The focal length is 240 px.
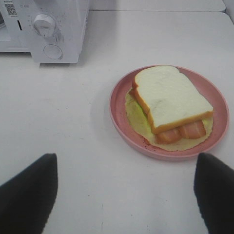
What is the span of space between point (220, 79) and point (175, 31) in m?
0.19

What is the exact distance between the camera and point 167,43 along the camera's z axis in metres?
0.59

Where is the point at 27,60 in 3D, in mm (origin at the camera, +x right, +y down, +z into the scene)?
(-198, -125, 549)

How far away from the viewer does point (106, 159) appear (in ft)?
1.31

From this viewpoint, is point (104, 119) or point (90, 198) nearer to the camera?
point (90, 198)

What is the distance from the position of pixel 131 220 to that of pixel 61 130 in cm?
19.3

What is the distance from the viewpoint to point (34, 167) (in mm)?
100

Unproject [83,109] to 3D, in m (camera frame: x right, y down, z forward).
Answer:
(-0.063, -0.014, 0.464)

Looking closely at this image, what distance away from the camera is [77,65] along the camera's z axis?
1.766 feet

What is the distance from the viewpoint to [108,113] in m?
0.46

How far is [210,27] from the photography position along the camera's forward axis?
628mm

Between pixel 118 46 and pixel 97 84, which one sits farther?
pixel 118 46

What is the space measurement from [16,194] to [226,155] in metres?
0.39

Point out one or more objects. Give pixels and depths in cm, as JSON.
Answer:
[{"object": "round pink plate", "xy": [118, 104], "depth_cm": 45.7}]

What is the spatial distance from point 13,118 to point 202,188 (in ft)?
1.35

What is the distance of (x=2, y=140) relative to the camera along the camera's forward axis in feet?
1.40

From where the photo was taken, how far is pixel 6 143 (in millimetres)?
421

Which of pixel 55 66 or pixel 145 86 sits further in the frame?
pixel 55 66
